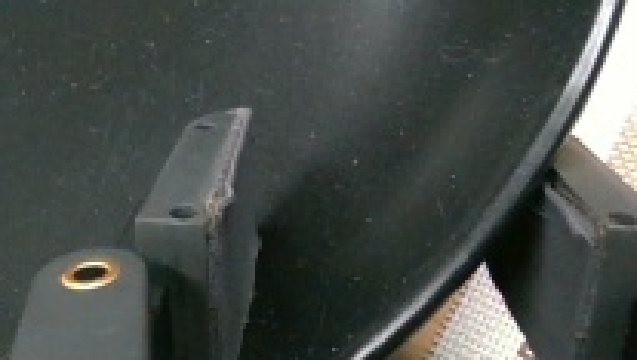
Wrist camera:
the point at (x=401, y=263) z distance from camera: 86 millimeters
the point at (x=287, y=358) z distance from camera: 82 millimeters
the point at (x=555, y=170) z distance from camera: 83 millimeters
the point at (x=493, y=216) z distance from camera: 78 millimeters
